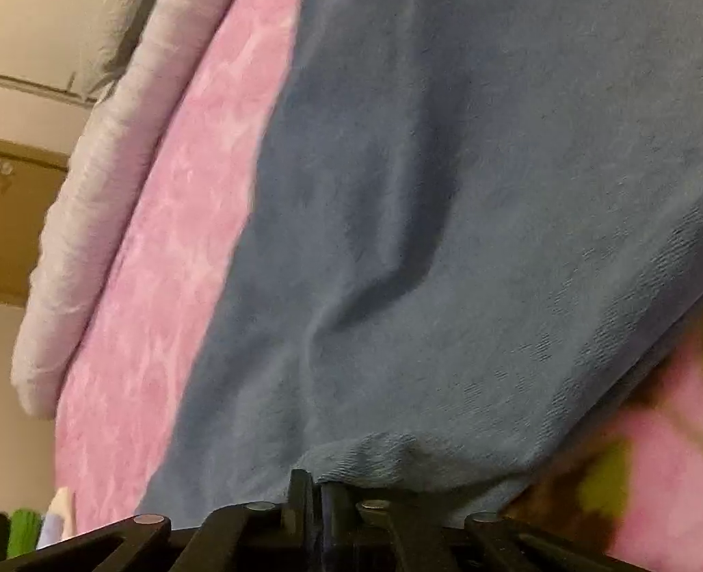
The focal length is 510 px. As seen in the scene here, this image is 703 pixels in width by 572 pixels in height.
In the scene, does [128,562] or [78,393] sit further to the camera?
[78,393]

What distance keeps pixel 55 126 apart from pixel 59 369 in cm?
135.7

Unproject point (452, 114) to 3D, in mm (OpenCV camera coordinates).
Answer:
(32, -54, 151)

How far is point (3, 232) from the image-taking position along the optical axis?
1819 mm

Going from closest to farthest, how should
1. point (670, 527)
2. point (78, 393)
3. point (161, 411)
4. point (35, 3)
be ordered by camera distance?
point (670, 527), point (161, 411), point (78, 393), point (35, 3)

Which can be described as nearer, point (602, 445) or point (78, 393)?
point (602, 445)

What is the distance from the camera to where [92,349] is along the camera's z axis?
86.6 cm

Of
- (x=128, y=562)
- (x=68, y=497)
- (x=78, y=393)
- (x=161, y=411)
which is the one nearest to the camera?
(x=128, y=562)

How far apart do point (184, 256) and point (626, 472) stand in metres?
0.439

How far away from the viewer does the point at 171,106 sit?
72.6cm

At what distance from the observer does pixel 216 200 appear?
0.439 metres

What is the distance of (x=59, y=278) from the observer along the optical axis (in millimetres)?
888

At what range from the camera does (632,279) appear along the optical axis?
0.095 meters

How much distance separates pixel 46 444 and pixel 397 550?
2.041 meters

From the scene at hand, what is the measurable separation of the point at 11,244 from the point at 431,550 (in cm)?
233.2

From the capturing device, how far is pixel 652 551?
96 millimetres

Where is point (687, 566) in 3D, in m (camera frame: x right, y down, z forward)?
(0.082, 0.061, 0.087)

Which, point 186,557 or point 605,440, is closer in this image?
point 186,557

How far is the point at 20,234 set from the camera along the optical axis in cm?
186.4

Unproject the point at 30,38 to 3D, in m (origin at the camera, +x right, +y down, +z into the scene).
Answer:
(-1.251, -1.065, 1.585)

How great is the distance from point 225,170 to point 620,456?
403 millimetres

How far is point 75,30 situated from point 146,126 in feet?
4.743

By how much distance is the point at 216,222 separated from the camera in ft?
1.380
